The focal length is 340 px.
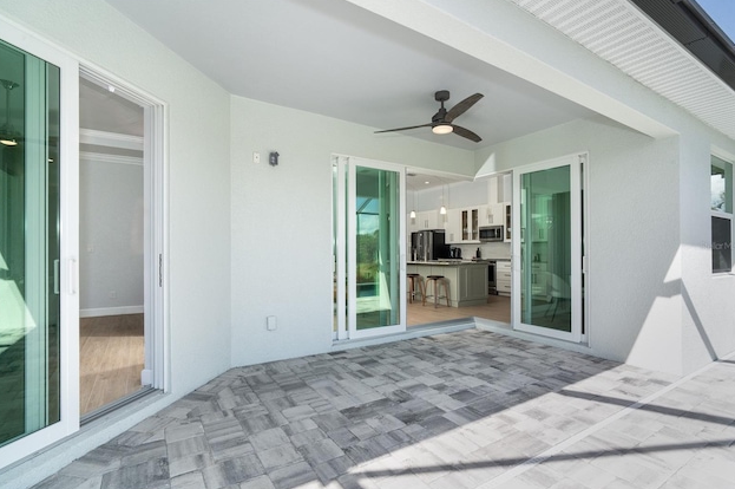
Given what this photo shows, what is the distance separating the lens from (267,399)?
2.78 metres

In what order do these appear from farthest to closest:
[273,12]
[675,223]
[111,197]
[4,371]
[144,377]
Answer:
[111,197], [675,223], [144,377], [273,12], [4,371]

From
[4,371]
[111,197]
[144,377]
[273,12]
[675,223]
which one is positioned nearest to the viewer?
[4,371]

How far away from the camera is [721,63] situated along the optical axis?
2.60 m

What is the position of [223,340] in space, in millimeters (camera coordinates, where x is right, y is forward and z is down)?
(-1421, 3359, 949)

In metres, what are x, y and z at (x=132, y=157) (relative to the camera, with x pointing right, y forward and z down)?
(-4.29, 6.22, -1.58)

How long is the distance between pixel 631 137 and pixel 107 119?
6.35 m

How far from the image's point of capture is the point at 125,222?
20.9 ft

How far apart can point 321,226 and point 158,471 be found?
2679 millimetres

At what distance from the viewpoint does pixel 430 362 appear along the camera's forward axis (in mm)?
3736

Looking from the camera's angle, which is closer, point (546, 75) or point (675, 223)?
point (546, 75)

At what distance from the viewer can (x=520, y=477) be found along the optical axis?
5.92 feet

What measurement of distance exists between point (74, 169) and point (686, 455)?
4015mm

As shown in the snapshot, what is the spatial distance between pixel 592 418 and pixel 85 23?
13.9 feet

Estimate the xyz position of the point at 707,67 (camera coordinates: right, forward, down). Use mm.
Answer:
(2554, 2600, -1326)

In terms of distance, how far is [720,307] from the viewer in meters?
3.84

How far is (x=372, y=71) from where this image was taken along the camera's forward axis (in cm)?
297

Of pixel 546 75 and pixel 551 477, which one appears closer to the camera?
pixel 551 477

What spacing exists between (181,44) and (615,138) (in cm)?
433

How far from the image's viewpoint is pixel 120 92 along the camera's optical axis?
8.00ft

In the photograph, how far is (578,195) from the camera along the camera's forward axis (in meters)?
4.15

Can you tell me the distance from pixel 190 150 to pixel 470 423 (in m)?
3.08
